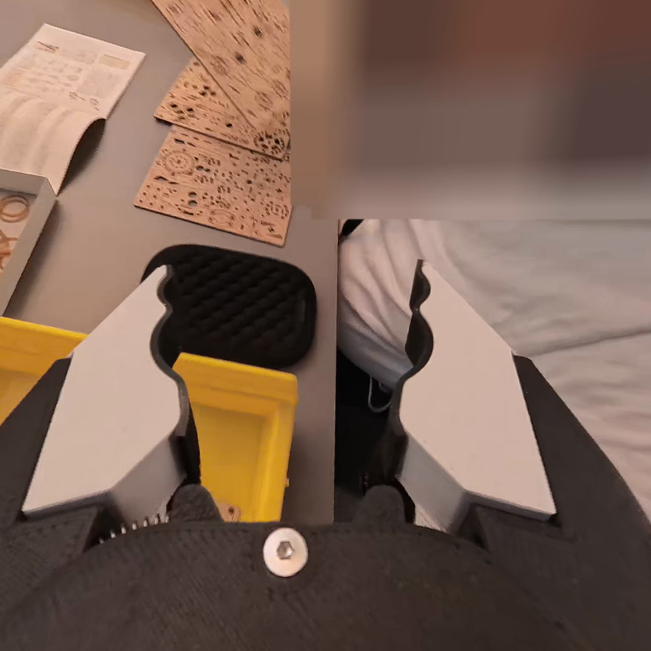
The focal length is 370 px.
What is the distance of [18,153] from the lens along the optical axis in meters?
0.37

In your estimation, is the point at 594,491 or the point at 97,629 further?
the point at 594,491

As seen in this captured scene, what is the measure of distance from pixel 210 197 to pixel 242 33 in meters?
0.19

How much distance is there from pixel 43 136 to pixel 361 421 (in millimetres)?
515

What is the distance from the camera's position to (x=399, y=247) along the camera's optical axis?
408 mm

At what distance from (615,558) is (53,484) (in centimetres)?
8.7

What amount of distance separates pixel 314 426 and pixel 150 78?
525mm

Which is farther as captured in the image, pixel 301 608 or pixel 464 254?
pixel 464 254

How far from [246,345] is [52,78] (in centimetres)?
45.1

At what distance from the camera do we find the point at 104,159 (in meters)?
0.41

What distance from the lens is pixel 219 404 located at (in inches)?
13.42

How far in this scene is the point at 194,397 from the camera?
33.4 cm

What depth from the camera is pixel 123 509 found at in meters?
0.06

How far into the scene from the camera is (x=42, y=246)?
355 mm

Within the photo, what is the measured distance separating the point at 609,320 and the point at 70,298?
1.466ft

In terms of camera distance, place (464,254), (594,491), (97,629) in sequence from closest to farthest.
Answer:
(97,629)
(594,491)
(464,254)

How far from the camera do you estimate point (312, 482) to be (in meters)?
0.35

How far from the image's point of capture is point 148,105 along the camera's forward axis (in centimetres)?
46.5

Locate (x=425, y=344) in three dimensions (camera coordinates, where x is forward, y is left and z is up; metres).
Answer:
(0.096, -0.025, -0.004)

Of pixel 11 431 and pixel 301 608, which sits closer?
pixel 301 608

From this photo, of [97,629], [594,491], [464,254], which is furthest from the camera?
[464,254]

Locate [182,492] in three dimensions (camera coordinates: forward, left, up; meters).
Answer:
(0.062, 0.024, -0.027)

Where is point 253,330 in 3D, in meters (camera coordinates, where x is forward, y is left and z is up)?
(0.369, 0.074, -0.003)
